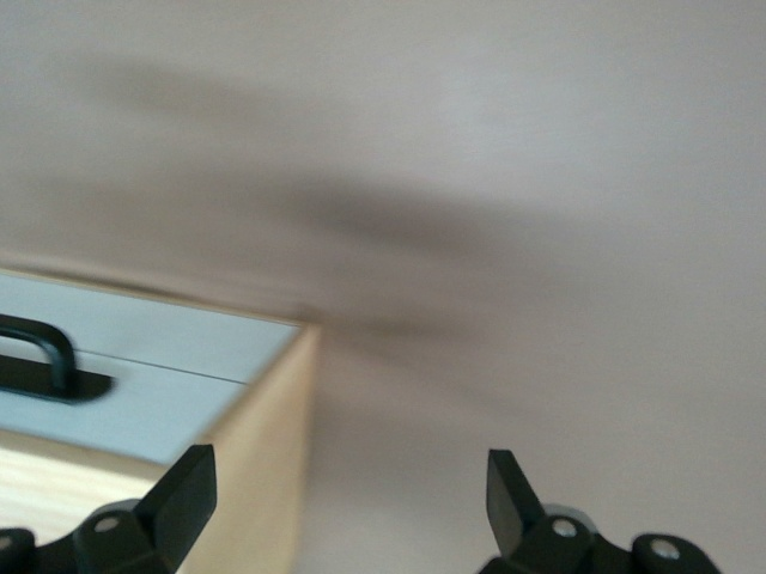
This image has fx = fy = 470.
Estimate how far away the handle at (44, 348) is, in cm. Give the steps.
Real size ≈ 4.7 cm
Endpoints: (17, 317), (77, 386)
Size in pixels = √((77 - 17)² + (386 - 317)²) = 91 px
Depth = focal length × real size / size in pixels = 470 × 4.7 / 91 = 24.3 cm
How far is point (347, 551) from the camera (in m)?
0.450
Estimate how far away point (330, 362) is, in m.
0.394
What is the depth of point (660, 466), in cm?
38.1
